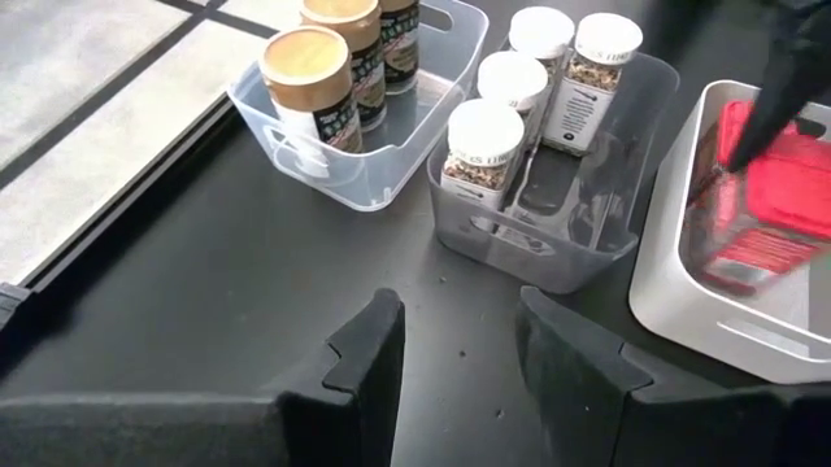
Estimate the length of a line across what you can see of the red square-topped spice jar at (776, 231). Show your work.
True span ≈ 5.8 cm
Edge pixels: (740, 174), (798, 266)
Span in the image = sqrt((798 - 740)^2 + (266 - 174)^2) = 109 px
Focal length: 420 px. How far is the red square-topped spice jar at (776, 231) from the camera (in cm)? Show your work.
Depth = focal length * true span / span in the image = 420 * 5.8 / 109 = 22.3 cm
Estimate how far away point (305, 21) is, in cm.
30.1
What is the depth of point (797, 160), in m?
0.218
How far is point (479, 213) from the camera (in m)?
0.272
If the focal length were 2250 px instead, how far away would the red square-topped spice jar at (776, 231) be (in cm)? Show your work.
Depth = focal length * true span / span in the image = 2250 * 5.8 / 109 = 119.7 cm
